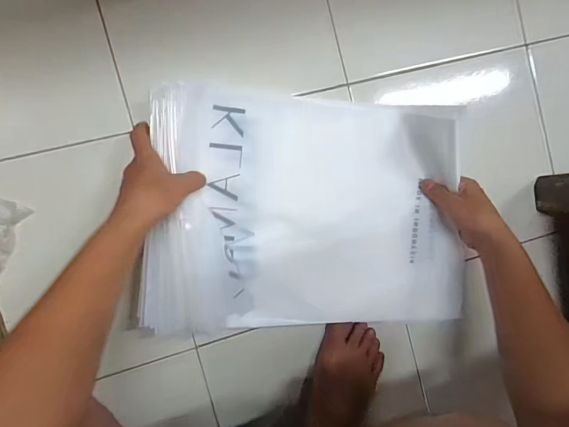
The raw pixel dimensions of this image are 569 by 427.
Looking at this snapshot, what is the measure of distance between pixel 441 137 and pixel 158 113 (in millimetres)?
371

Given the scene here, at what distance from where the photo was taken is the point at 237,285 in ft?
1.610

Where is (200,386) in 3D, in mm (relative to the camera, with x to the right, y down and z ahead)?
(-113, 236, 528)

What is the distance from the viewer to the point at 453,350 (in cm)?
55.3

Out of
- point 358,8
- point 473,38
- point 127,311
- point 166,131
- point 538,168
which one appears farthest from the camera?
point 358,8

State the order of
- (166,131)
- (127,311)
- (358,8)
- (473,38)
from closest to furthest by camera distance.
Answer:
(166,131)
(127,311)
(473,38)
(358,8)

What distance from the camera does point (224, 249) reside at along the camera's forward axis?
0.486 m

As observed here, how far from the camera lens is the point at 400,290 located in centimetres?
55.5

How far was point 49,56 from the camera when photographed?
1.633 feet

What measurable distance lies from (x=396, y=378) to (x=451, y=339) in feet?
0.334

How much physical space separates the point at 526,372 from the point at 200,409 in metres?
0.405

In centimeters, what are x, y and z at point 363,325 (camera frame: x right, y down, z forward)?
(11.6, 16.3, 54.5)

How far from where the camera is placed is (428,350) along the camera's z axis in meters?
0.559

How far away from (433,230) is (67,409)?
45.5 centimetres

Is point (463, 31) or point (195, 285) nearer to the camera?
point (195, 285)

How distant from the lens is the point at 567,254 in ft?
1.744

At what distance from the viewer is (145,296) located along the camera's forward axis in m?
0.481

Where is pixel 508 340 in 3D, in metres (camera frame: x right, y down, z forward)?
(0.247, 0.140, 0.404)

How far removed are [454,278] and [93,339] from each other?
45.3 centimetres

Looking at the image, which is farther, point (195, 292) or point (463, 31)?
point (463, 31)

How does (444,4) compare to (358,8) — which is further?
(358,8)

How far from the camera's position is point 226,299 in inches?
19.02

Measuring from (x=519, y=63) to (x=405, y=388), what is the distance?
1.745 ft
